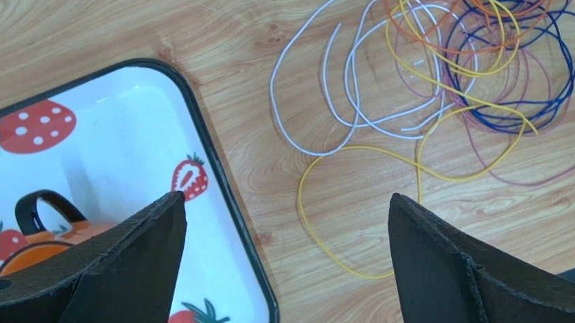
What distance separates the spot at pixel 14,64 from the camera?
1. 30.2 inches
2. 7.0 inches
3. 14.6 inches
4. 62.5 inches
3.
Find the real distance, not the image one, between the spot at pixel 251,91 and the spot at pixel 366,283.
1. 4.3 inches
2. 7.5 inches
2.
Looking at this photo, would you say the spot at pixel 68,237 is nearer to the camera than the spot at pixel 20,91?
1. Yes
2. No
1.
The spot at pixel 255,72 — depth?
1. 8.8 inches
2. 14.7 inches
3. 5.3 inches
2.
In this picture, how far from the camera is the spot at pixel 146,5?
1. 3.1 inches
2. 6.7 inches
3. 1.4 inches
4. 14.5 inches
4.
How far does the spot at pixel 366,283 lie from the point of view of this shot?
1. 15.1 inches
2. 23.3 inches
1.
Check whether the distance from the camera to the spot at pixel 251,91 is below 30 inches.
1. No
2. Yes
2.
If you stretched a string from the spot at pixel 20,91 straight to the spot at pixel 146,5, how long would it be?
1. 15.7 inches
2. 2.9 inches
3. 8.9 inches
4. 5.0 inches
4.
